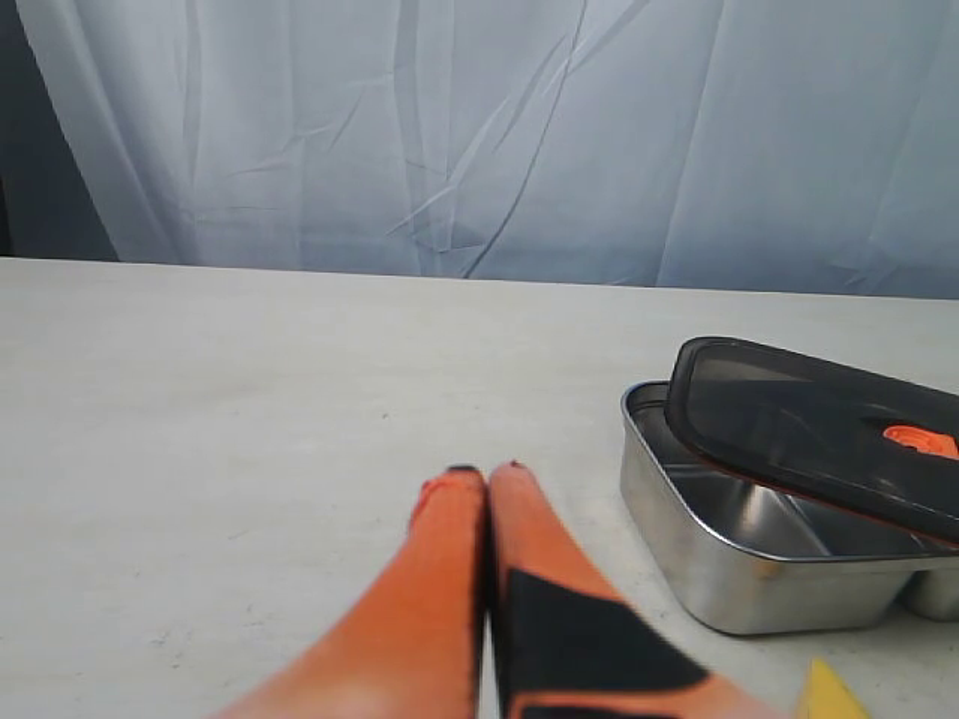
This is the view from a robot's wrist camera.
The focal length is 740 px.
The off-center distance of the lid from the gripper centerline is 17.1 centimetres to the right.
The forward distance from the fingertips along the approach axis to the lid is 18.0 centimetres.
